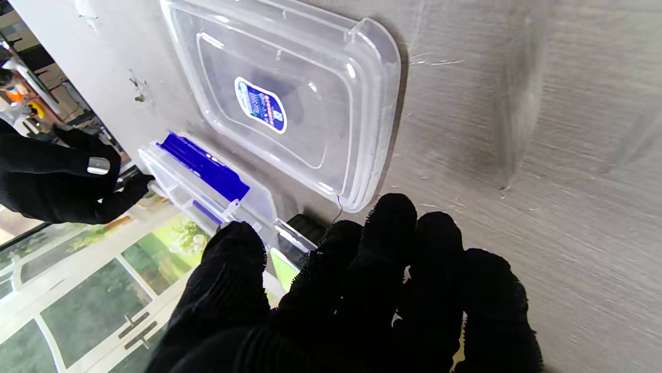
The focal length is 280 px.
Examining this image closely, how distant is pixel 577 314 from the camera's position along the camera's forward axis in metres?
0.17

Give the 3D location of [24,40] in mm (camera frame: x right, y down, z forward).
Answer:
(-1823, -962, 1681)

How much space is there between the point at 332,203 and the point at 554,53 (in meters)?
0.20

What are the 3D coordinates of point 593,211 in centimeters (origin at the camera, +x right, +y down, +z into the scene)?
(12.3, 0.6, 12.7)

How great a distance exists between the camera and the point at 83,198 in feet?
0.83

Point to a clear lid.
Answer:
(289,103)

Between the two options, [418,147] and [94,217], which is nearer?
[418,147]

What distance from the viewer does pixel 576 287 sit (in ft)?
0.52

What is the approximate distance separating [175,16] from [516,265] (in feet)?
0.99

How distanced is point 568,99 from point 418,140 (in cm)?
6.8

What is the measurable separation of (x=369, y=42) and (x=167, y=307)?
27.88 inches

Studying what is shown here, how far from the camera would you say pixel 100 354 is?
579mm

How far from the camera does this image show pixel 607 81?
0.10 metres

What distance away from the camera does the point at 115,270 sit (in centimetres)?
75.1

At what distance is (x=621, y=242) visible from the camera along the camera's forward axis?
127 mm

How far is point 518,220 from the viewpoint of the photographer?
156mm

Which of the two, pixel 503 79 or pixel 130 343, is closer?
pixel 503 79

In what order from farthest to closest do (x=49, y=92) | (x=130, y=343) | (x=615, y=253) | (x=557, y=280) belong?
(x=49, y=92), (x=130, y=343), (x=557, y=280), (x=615, y=253)
